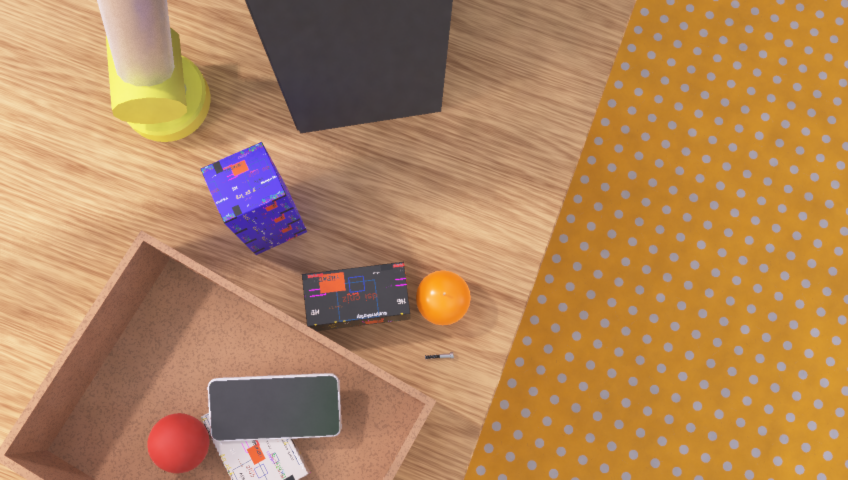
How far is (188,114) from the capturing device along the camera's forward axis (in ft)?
3.69

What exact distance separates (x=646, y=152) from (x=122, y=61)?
120.1 cm

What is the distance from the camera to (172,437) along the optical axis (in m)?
1.01

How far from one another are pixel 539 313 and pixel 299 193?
779mm

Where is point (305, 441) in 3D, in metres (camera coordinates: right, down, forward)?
(-0.149, 0.254, 1.078)

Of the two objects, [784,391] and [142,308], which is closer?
[142,308]

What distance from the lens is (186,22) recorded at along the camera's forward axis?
3.900ft

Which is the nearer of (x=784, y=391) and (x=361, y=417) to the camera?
(x=361, y=417)

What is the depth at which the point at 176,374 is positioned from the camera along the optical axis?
3.581 ft

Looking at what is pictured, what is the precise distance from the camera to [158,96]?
1028mm

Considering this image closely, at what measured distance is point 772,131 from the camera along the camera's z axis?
1859mm

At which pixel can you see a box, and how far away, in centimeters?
(356, 296), 104.8 centimeters

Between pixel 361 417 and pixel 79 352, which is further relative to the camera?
pixel 361 417

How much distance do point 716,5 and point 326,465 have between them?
1401 millimetres

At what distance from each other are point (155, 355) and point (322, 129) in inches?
14.47

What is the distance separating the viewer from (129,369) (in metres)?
1.09

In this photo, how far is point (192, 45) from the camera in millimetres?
1182

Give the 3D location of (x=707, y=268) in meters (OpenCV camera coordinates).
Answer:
(0.595, 0.060, 1.797)
